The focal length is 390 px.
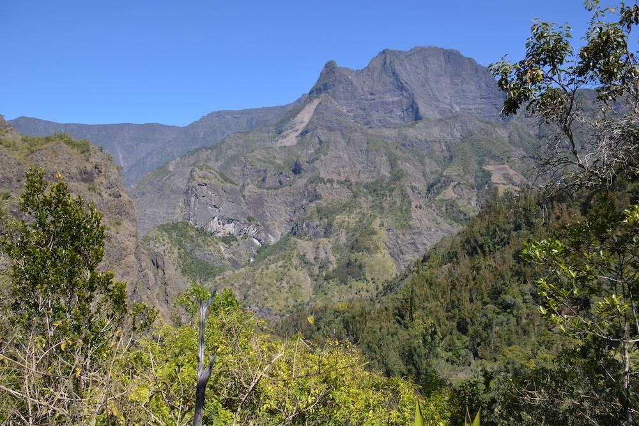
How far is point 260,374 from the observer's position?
6.16 metres

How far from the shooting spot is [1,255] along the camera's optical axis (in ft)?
49.9

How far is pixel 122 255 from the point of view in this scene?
67500 mm

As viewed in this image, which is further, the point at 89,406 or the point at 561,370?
the point at 561,370

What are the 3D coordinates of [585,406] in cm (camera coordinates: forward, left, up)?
(1009, -686, -499)

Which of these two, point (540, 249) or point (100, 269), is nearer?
point (540, 249)

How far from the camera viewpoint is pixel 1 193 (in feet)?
180

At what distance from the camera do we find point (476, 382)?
22.0 meters

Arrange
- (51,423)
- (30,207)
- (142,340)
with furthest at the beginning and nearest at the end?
(142,340) > (30,207) > (51,423)

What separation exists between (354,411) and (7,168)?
218 ft

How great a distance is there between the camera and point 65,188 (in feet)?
46.8

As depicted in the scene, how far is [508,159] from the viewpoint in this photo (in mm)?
9797

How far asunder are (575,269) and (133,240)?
248ft

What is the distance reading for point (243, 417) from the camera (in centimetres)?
1223

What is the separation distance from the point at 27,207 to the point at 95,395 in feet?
26.1

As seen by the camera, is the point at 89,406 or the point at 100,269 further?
the point at 100,269

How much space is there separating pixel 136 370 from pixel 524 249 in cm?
1030

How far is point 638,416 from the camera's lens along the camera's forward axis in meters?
8.56

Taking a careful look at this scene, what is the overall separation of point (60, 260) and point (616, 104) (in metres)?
18.1

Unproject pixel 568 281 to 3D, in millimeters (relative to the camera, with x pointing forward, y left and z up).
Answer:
(9039, -5749, -1594)

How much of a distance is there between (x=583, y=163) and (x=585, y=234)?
172cm

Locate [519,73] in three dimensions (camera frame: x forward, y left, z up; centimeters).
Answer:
(933, -478, 334)

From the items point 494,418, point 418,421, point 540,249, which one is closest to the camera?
point 418,421
